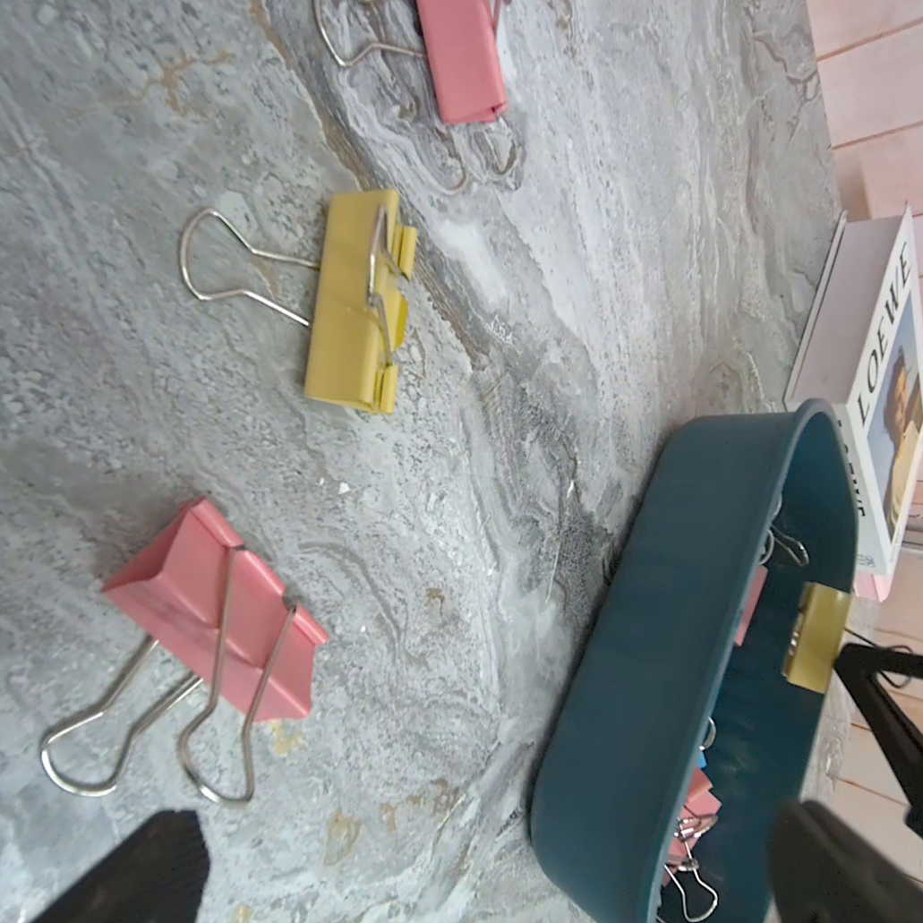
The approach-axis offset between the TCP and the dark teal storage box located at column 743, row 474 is 161 millimetres.
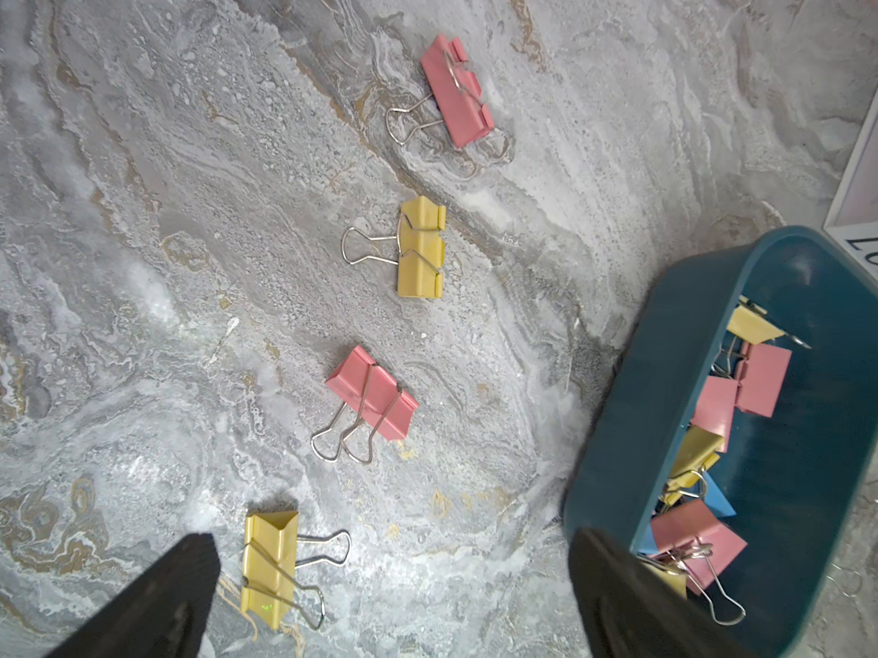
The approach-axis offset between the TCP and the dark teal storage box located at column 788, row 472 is 134 millimetres.
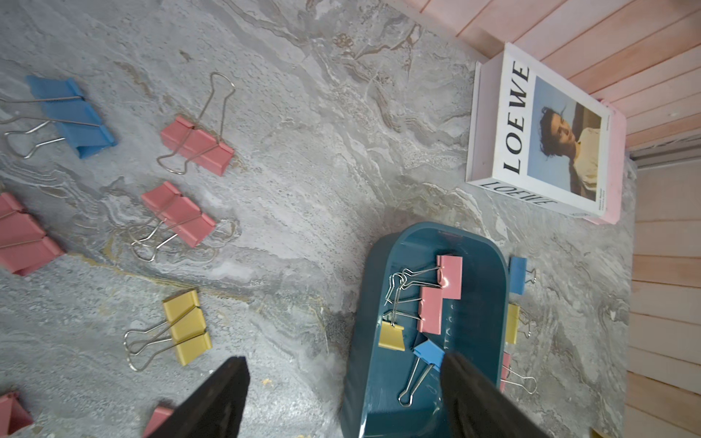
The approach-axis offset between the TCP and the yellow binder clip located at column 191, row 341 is 76 millimetres.
